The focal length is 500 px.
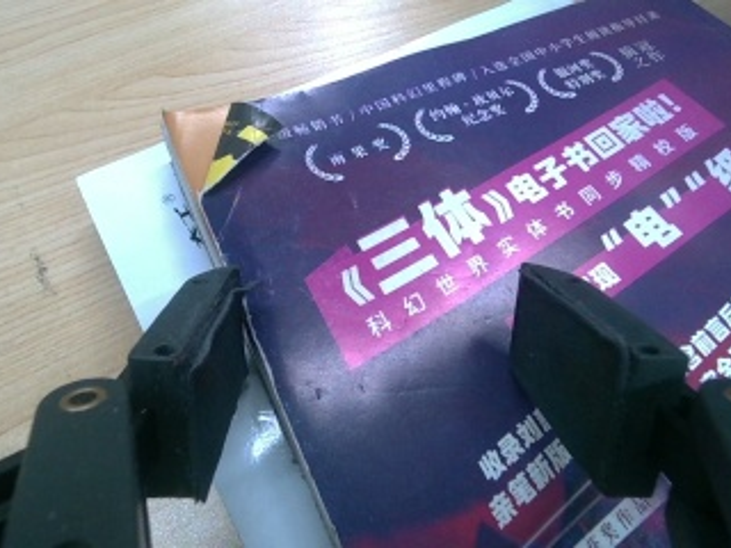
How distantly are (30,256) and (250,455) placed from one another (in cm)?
10.1

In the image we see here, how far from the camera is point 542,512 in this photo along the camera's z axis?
0.08 m

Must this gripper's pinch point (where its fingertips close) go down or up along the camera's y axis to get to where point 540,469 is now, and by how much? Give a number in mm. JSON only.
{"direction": "down", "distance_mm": 25}

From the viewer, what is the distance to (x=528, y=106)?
5.53 inches

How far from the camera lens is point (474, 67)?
151 millimetres

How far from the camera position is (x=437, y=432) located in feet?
0.28

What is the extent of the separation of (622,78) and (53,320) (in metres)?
0.18

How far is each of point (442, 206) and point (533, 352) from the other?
0.04 meters

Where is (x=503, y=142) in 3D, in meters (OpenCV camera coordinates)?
(0.035, -0.034, 0.129)

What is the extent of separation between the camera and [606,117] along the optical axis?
0.14 m

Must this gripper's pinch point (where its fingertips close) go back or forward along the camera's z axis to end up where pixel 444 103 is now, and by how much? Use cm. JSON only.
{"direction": "forward", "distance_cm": 2.4}

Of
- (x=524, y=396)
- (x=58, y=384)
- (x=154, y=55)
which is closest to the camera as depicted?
(x=524, y=396)

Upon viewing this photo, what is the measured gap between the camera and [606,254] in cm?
10.7

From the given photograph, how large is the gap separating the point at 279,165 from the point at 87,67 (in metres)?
0.12

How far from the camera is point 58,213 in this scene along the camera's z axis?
149 millimetres

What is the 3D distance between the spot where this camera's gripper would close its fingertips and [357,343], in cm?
2.3

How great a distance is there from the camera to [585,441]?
0.07 m

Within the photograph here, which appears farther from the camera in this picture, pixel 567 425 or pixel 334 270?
pixel 334 270

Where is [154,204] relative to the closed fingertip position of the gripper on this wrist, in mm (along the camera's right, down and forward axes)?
(-59, -27, 18)

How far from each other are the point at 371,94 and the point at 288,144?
0.107ft

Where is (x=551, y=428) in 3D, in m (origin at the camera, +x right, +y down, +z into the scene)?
(0.032, 0.027, 0.088)

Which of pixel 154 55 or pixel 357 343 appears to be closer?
pixel 357 343

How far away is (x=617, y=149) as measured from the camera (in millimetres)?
130

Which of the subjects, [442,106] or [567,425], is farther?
[442,106]

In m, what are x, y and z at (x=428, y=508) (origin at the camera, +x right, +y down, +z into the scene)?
(0.010, 0.037, 0.079)

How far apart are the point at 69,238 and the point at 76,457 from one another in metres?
0.11

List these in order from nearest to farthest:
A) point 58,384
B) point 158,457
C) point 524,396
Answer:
point 158,457 < point 524,396 < point 58,384
